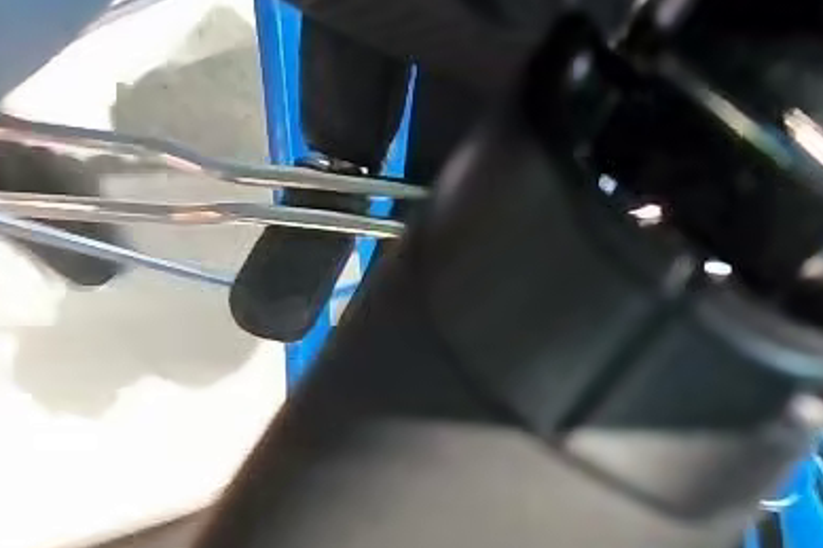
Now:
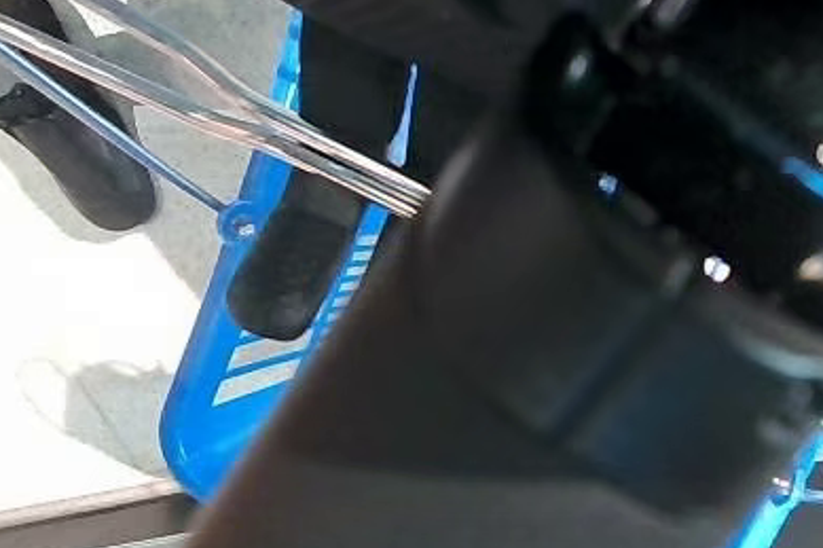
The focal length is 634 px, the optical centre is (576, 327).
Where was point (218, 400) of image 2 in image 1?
hidden
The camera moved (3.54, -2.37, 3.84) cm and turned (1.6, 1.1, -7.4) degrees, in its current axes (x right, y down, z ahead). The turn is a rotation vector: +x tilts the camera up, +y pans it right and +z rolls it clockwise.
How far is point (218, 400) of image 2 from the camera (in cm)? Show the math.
Match in image 1: hidden, so can't triangulate
Depth by eye ≈ 27.7 cm
